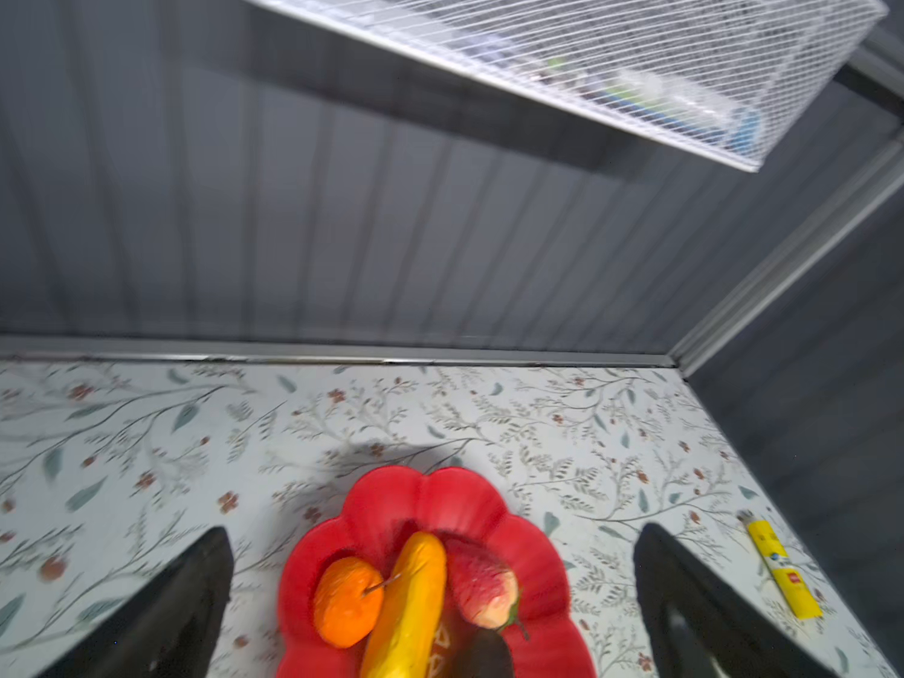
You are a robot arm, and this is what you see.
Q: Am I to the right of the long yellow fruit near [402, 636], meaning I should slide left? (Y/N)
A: Y
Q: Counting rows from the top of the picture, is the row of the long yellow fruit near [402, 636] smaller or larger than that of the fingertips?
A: Larger
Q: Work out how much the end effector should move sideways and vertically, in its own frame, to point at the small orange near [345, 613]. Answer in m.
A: 0.063 metres to the left and 0.228 metres down
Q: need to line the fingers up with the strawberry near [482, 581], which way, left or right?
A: Right
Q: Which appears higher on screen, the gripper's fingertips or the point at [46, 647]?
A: The gripper's fingertips
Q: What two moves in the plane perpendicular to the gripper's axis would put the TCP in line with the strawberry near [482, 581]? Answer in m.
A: 0.042 metres to the right and 0.247 metres down
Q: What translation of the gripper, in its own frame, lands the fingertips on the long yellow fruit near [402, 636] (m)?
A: 0.021 metres to the left, 0.242 metres down and 0.103 metres forward
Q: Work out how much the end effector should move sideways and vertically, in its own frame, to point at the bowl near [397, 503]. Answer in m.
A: 0.031 metres to the left and 0.231 metres down
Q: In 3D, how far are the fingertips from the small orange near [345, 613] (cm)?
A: 26.1 centimetres
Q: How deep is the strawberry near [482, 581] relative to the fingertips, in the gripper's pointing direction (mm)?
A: 143 millimetres
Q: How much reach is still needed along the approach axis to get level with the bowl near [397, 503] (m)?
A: 0.202 metres
